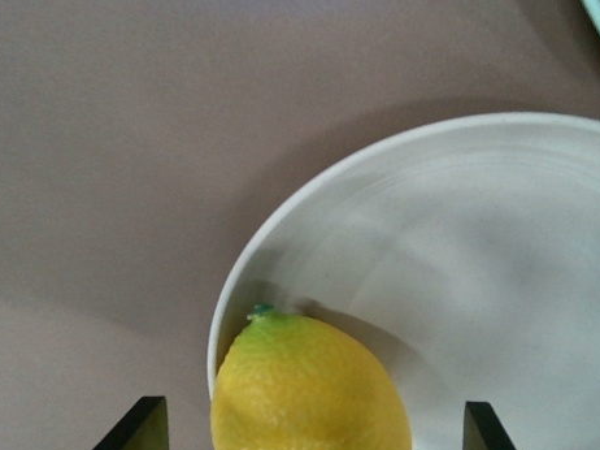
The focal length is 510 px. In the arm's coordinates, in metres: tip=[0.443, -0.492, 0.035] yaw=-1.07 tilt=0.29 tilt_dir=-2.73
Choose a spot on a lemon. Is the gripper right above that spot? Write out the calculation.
Lemon: at (311, 432)
Where the gripper would land: (316, 425)
Offset right in the image ≈ 0.001 m
Offset up in the image ≈ 0.012 m
Image right, in the arm's axes = (cos(yaw), sin(yaw)) = (cos(-1.07), sin(-1.07)) = (0.480, -0.877)
Image up, in the arm's axes = (-sin(yaw), cos(yaw)) = (0.877, 0.480)
Move = offset right × image right + offset up × image up = 0.001 × (0.480, -0.877) + 0.012 × (0.877, 0.480) = (0.011, 0.005) m
Target = tip + move = (0.443, -0.492) + (0.011, 0.005) = (0.454, -0.487) m
Length of the move = √(0.011² + 0.005²) = 0.012 m
Lined up (within 0.02 m)? 0.012 < 0.02, so yes
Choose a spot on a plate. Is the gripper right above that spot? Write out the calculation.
Plate: at (553, 307)
Where the gripper would land: (316, 425)
Offset right in the image ≈ 0.086 m
Offset up in the image ≈ 0.024 m
Image right, in the arm's axes = (cos(yaw), sin(yaw)) = (cos(-1.07), sin(-1.07)) = (0.480, -0.877)
Image up, in the arm's axes = (-sin(yaw), cos(yaw)) = (0.877, 0.480)
Move = offset right × image right + offset up × image up = 0.086 × (0.480, -0.877) + 0.024 × (0.877, 0.480) = (0.062, -0.064) m
Target = tip + move = (0.443, -0.492) + (0.062, -0.064) = (0.505, -0.556) m
Length of the move = √(0.062² + (-0.064)²) = 0.089 m
Lined up (within 0.02 m)? 0.089 ≥ 0.02, so no
